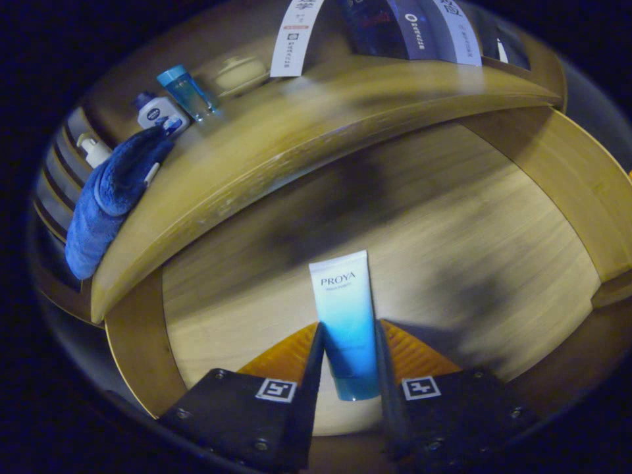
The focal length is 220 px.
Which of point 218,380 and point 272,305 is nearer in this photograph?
point 218,380

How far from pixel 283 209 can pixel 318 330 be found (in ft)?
0.468

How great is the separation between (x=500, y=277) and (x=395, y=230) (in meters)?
0.101

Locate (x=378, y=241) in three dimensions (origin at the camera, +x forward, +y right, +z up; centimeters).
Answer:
(17.2, 5.1, -0.4)

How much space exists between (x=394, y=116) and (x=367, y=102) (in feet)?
0.076

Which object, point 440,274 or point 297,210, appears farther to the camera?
point 297,210

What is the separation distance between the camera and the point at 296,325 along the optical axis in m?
0.169

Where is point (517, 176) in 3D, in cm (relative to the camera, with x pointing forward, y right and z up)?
(14.2, 20.3, 7.9)

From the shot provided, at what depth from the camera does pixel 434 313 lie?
0.133 metres

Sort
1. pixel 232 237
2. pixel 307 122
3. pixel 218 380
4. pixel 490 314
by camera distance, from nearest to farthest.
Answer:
1. pixel 218 380
2. pixel 307 122
3. pixel 490 314
4. pixel 232 237

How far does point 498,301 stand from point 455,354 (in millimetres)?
58

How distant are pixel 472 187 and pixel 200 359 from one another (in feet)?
1.210

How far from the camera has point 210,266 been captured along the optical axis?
0.234 meters

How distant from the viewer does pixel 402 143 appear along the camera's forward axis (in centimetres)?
20.7

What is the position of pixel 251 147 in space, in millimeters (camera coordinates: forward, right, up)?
(96, -34, 51)

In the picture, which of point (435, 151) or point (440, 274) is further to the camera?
point (435, 151)

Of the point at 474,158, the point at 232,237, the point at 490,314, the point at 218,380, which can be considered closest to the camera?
the point at 218,380

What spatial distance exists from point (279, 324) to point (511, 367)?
209 millimetres

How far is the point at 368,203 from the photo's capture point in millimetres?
190

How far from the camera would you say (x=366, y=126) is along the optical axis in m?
0.075

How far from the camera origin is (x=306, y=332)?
5.18 inches

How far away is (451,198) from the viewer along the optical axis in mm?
163

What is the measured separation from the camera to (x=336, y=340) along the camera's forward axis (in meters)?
0.136
